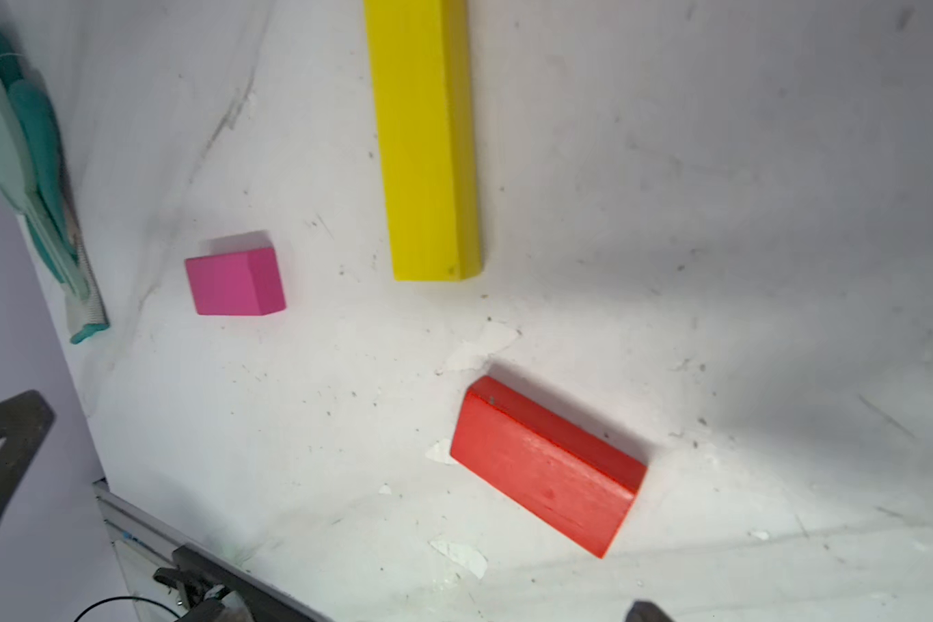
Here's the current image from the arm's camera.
The width of the red block at [573, 481] is 0.031 m.
Comparing how far the magenta block at [232, 281] and the red block at [573, 481] are from the camera, the nearer is the red block.
Along its longest axis, the red block at [573, 481] measures 0.059 m.
The camera depth at the lemon-yellow block at [418, 42] is 0.132 m.
